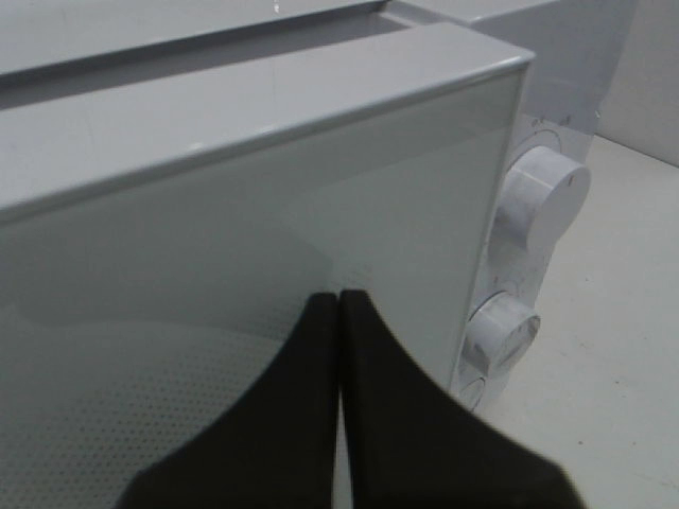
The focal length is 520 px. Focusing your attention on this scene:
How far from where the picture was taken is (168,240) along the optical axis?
9.8 cm

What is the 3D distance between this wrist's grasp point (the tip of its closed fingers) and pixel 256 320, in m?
0.022

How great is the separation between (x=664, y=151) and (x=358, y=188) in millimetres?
784

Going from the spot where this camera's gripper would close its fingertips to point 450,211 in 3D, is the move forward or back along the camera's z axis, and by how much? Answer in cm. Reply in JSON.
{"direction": "forward", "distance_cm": 3.1}

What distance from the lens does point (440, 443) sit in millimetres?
62

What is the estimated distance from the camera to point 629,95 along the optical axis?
759 millimetres

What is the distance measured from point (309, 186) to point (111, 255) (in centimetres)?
4.1

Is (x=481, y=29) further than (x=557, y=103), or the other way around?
(x=557, y=103)

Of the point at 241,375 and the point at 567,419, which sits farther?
the point at 567,419

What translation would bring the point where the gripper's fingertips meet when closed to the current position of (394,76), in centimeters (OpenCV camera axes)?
(1.3, -6.7, 0.0)

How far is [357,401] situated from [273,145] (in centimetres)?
5.0

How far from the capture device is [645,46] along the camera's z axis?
2.354 feet

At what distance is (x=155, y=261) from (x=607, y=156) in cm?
80.5

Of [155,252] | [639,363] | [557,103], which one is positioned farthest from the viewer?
[639,363]

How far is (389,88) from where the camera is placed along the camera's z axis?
0.384ft

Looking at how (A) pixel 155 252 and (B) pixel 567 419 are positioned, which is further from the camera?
(B) pixel 567 419

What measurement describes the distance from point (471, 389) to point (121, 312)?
0.939 ft

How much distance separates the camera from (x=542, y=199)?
0.220 meters

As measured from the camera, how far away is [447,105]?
0.416 ft

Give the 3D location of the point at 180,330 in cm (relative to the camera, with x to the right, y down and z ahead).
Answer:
(-3.3, 2.1, 11.0)

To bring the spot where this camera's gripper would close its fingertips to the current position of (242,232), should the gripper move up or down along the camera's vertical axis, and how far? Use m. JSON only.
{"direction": "up", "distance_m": 0.031}

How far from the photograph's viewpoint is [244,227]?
4.21 inches

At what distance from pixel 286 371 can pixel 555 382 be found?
433 millimetres

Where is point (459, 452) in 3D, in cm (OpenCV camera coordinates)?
(1.4, 2.5, 6.0)

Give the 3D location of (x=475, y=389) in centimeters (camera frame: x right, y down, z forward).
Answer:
(9.1, 10.4, 34.6)

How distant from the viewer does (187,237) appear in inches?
3.92

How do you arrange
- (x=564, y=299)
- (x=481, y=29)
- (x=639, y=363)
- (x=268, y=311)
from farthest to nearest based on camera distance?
(x=564, y=299) > (x=639, y=363) > (x=481, y=29) > (x=268, y=311)
